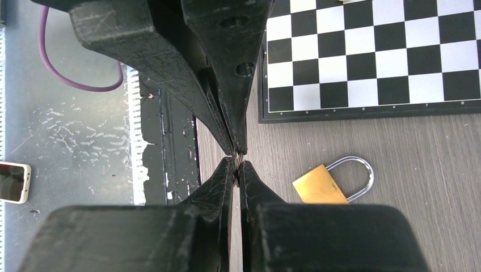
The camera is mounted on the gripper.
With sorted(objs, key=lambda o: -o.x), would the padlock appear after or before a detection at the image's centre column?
before

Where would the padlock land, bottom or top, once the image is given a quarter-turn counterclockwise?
top

